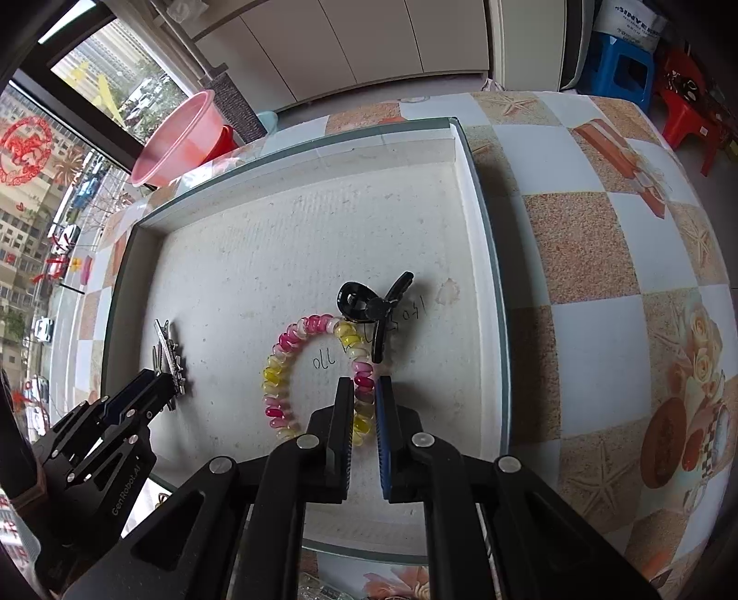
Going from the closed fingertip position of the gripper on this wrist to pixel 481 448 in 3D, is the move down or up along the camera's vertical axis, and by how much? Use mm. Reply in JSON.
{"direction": "down", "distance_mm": 25}

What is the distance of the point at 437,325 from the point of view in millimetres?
132

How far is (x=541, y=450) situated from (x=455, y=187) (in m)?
0.148

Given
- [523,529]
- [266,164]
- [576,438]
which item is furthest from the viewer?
[266,164]

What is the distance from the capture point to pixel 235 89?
0.775 metres

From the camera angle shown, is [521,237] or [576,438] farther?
[521,237]

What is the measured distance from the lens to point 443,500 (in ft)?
0.169

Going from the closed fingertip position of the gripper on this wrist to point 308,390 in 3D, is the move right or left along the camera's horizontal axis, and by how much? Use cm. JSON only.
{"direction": "left", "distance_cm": 2.9}

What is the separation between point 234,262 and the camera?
181mm

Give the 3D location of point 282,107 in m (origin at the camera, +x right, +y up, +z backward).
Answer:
(-0.374, 0.979, -1.039)

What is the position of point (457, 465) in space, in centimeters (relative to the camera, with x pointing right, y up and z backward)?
(2.5, -3.8, -6.3)

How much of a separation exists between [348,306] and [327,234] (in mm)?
57

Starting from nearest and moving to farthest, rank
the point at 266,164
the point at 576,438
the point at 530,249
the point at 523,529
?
the point at 523,529, the point at 576,438, the point at 530,249, the point at 266,164

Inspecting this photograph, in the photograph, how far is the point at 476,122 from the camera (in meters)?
0.157

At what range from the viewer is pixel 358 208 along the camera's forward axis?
0.530ft

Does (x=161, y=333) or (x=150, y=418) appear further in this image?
(x=161, y=333)

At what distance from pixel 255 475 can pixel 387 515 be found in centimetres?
8.6

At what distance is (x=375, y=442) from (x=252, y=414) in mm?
73

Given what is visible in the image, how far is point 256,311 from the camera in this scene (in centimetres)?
16.3

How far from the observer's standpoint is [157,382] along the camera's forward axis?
14.9cm

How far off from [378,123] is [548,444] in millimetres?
236

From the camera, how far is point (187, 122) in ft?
2.331

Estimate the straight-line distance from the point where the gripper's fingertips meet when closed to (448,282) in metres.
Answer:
0.068

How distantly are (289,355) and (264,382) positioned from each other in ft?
0.069

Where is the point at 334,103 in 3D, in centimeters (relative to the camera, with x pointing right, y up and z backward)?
(-12.4, 96.8, -102.8)

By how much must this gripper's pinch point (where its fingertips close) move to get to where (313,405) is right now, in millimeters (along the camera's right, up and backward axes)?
(-25, -9, -9)

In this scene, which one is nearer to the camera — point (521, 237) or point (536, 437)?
point (536, 437)
